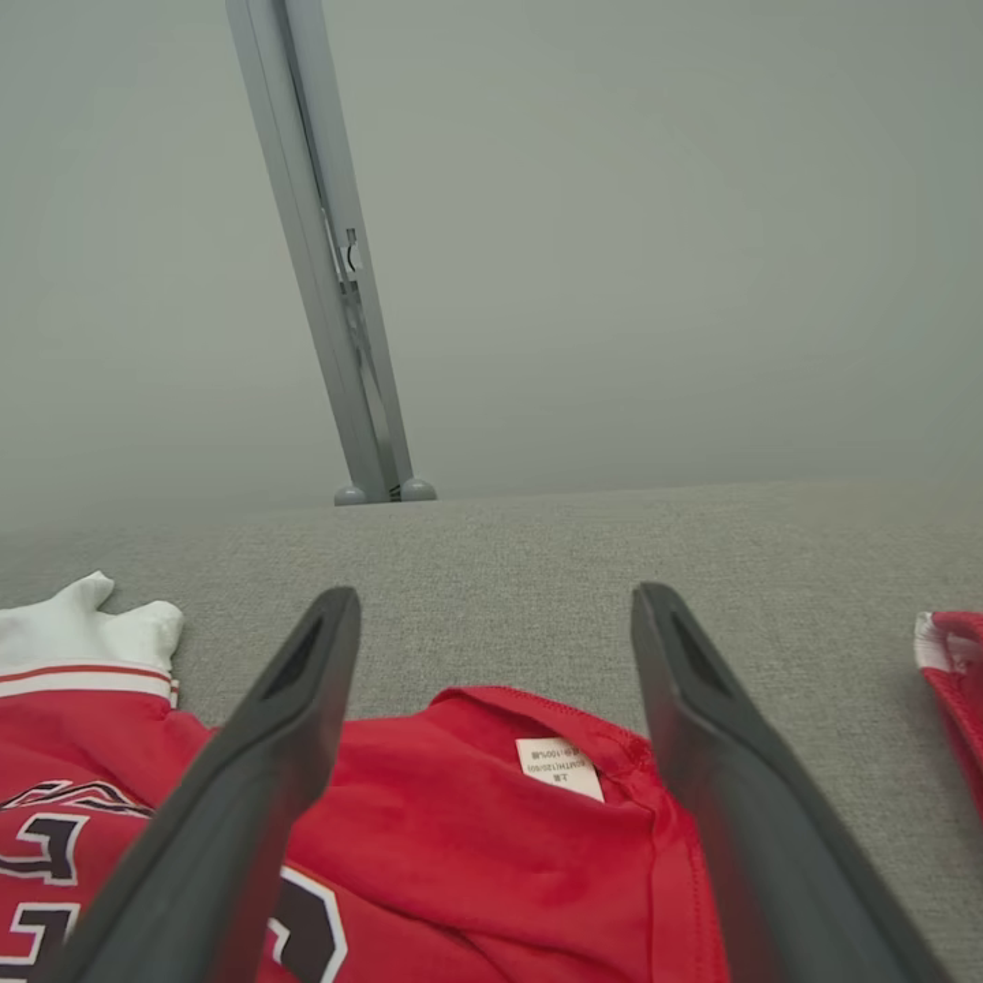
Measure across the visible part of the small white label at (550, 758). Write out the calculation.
Physical size ~ 2.9 cm
Endpoints: (517, 747), (597, 775)
Size in pixels = sqrt((597 - 517)**2 + (775 - 747)**2) = 85 px
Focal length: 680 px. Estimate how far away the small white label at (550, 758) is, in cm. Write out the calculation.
Depth = focal length * physical size / size in pixels = 680 * 2.9 / 85 = 23.2 cm
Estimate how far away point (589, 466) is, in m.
0.726
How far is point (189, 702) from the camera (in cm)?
29.5
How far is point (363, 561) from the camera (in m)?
0.388
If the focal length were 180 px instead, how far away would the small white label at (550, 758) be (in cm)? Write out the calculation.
Depth = focal length * physical size / size in pixels = 180 * 2.9 / 85 = 6.1 cm
